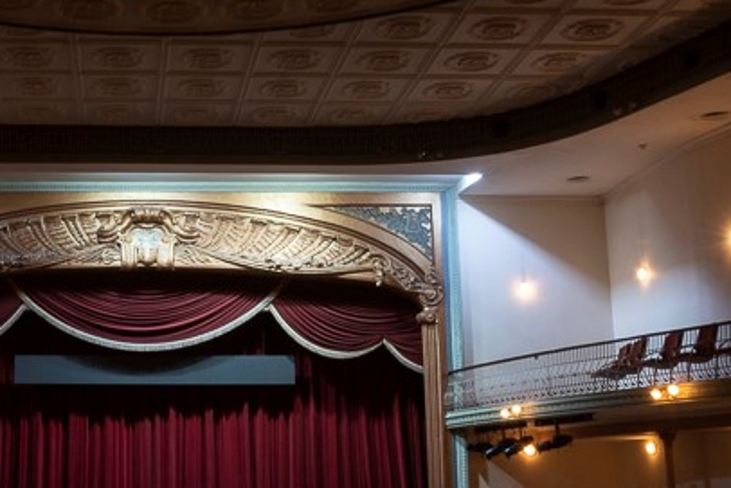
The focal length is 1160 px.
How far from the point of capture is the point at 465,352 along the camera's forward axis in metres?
16.5

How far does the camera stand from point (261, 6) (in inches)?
437

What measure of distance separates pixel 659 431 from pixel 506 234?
11.9ft

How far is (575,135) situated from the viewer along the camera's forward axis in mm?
14339

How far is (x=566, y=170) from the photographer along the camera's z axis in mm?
15869

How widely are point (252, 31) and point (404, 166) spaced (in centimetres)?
432

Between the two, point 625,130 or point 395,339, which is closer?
point 625,130

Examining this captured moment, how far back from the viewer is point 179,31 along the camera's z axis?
37.8 ft

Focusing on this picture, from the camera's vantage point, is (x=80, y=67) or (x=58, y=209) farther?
(x=58, y=209)

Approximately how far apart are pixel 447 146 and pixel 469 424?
12.1 ft

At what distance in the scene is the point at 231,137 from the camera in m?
15.0

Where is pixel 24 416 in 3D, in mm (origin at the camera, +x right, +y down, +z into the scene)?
(-4878, 2498, 16168)

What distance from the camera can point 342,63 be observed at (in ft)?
42.1

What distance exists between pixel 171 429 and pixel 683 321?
275 inches

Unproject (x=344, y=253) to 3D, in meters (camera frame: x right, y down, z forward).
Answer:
(-0.31, 0.12, 16.31)

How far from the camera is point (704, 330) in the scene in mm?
13171

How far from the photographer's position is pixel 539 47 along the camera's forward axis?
12.7 m

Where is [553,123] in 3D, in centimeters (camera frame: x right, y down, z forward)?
(219, -145, 1452)

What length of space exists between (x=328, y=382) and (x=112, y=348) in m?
3.24

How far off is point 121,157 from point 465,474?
20.8ft
